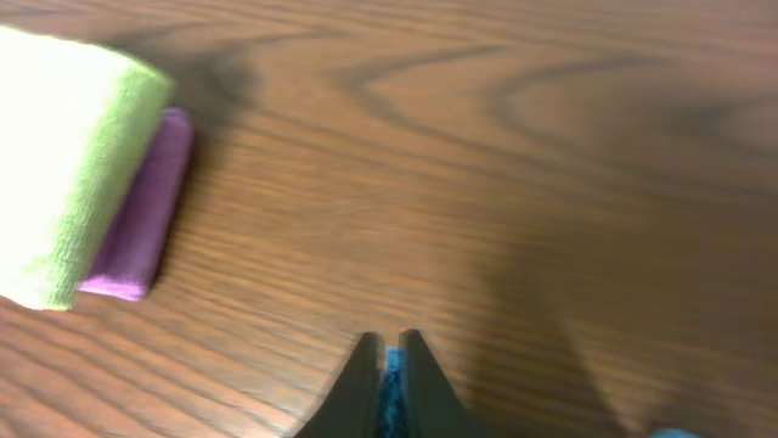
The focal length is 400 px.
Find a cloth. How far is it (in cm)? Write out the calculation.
Position in the image: (85, 97)
Edges: (86, 44), (86, 274)
Apparent size = 274 - 44 = 230 px
Actual size ~ 10.7 cm
Depth = focal length * actual size / apparent size = 400 * 10.7 / 230 = 18.6 cm
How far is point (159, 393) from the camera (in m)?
0.21
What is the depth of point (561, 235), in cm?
20.5
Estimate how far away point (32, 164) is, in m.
0.18
